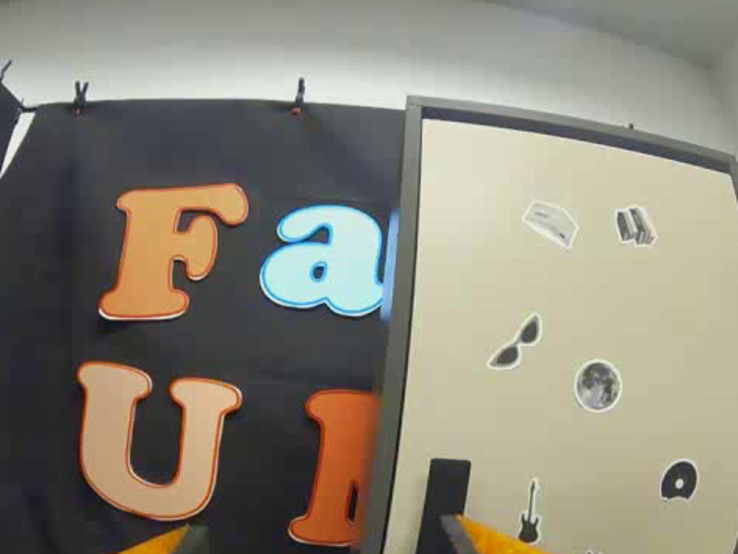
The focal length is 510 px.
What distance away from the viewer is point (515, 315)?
397mm

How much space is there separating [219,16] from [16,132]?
136.8cm

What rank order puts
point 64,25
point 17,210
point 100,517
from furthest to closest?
point 64,25 → point 17,210 → point 100,517

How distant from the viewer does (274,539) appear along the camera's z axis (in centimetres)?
74.3

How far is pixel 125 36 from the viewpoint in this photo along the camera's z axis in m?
1.83

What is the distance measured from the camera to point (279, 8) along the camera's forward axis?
1.97 m

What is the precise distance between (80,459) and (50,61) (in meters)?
1.99

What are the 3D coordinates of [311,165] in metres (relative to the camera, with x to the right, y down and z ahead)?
(-0.115, -0.264, 1.008)

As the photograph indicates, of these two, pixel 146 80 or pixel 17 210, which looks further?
pixel 146 80

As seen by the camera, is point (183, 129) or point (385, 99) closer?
point (183, 129)

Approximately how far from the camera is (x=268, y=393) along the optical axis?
830 mm

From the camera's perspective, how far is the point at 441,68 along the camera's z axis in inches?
78.24

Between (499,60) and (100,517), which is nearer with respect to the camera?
(100,517)

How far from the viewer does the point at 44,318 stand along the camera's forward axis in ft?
2.74

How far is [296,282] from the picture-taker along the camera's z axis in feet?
2.97

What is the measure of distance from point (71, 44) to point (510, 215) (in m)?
2.30

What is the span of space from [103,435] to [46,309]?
31.3cm

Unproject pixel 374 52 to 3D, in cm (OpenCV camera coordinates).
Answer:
(4.6, -110.9, 197.8)

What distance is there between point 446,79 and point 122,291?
1.69m

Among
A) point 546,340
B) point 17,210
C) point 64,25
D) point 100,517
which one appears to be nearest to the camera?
point 546,340

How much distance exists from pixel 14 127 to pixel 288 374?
944 mm

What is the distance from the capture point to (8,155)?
923 millimetres

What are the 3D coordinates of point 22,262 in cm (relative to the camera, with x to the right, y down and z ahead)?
(-70.5, -4.4, 84.6)
